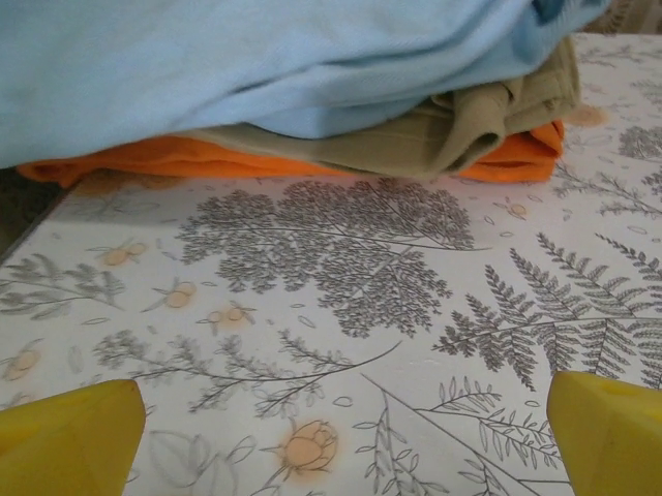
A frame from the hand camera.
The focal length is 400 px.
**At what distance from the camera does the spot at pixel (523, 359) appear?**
about 163 mm

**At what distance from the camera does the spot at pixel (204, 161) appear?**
about 238 mm

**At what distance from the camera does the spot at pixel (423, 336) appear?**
about 172 mm

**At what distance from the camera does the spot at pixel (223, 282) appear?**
about 194 mm

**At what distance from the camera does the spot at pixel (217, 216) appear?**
about 225 mm

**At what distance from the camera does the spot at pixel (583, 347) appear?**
about 165 mm

